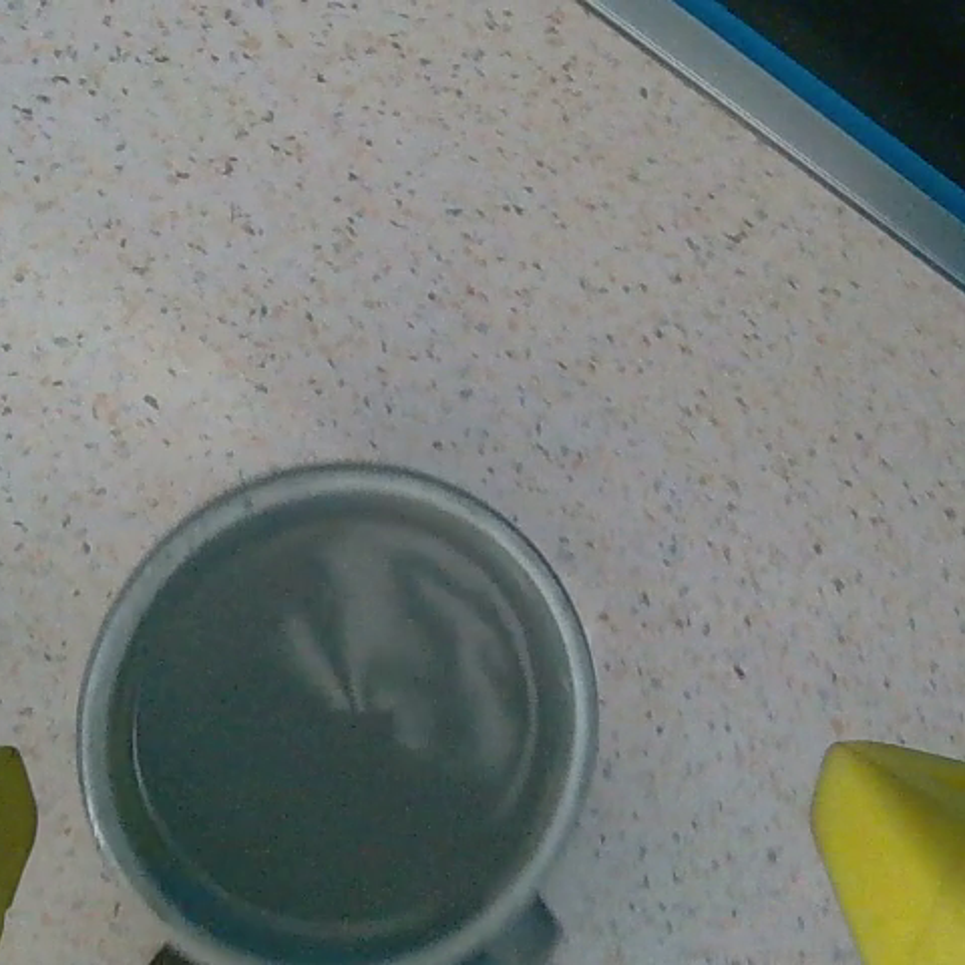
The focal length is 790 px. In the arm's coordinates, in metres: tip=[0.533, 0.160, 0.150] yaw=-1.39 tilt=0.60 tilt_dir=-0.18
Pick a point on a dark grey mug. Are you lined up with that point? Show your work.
Dark grey mug: pixel (340, 702)
Where the gripper would land if lowered straight down: (382, 739)
Offset right in the image ≈ -0.006 m
Offset up in the image ≈ 0.006 m
Image right, in the arm's axes = (cos(yaw), sin(yaw)) = (cos(-1.39), sin(-1.39)) = (0.180, -0.984)
Image up, in the arm's axes = (-sin(yaw), cos(yaw)) = (0.984, 0.180)
Move = offset right × image right + offset up × image up = -0.006 × (0.180, -0.984) + 0.006 × (0.984, 0.180) = (0.005, 0.007) m
New position = tip + move = (0.533, 0.160) + (0.005, 0.007) = (0.538, 0.167) m
Length of the move = √(0.005² + 0.007²) = 0.009 m
Lined up (within 0.02 m)? 0.009 < 0.02, so yes
